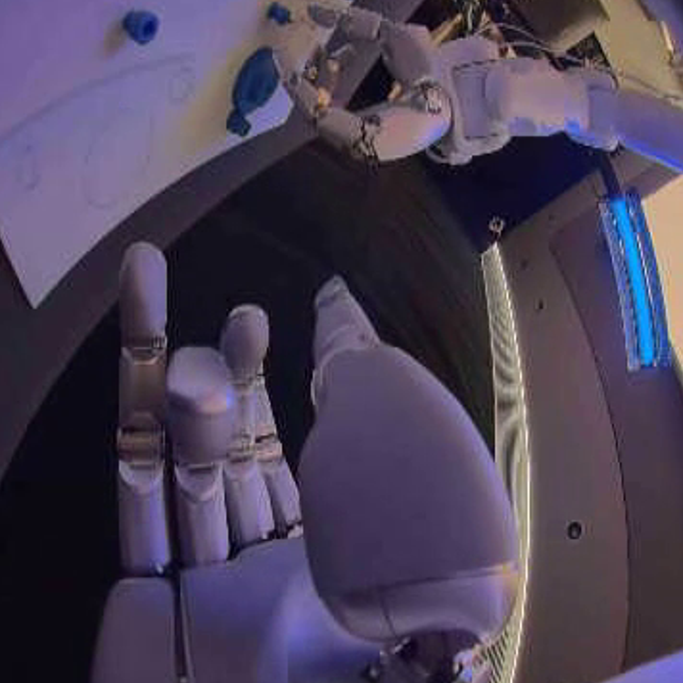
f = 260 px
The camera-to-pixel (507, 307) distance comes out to 2.7 metres.
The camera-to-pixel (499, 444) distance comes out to 2.0 metres.
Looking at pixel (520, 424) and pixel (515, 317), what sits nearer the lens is pixel (520, 424).
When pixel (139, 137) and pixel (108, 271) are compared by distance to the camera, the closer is pixel (139, 137).
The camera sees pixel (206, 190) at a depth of 0.3 metres.
